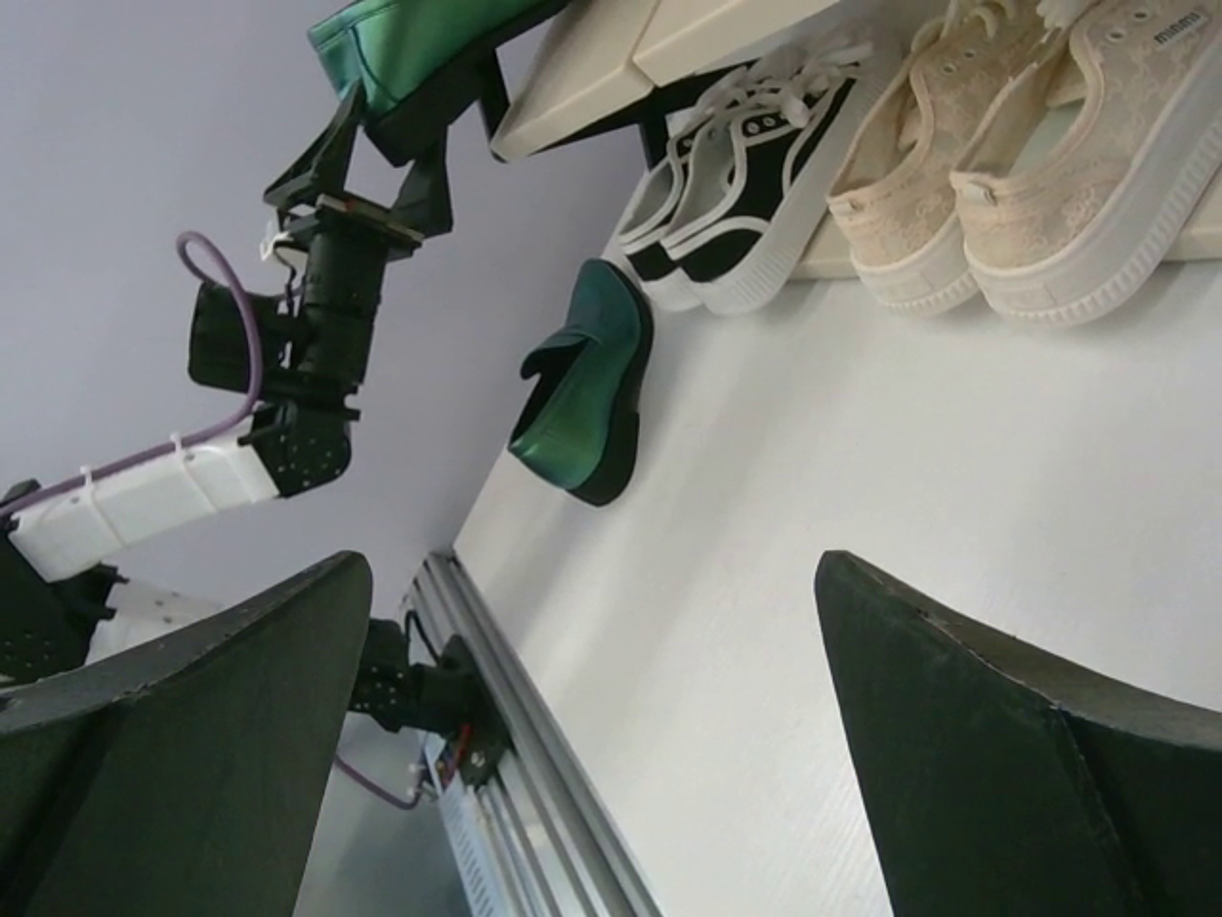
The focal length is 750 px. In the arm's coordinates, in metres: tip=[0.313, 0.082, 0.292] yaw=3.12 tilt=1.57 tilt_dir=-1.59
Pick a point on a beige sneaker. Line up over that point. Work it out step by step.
Beige sneaker: at (892, 199)
Going straight down, the gripper lands at: (1148, 811)
Offset right in the image ≈ 0.035 m, ignoring height (the point only appears left of the landing spot because of the viewpoint)
Offset up in the image ≈ 0.272 m
Image right, in the arm's axes = (cos(yaw), sin(yaw)) = (cos(3.12), sin(3.12)) = (-1.000, 0.022)
Image up, in the arm's axes = (-sin(yaw), cos(yaw)) = (-0.022, -1.000)
Move = offset right × image right + offset up × image up = 0.035 × (-1.000, 0.022) + 0.272 × (-0.022, -1.000) = (-0.041, -0.271) m
Goal = tip + move = (0.313, 0.082) + (-0.041, -0.271) = (0.272, -0.189) m
Length of the move = √((-0.041)² + (-0.271)²) = 0.274 m
Lined up before the move (within 0.02 m)? 0.274 ≥ 0.02, so no
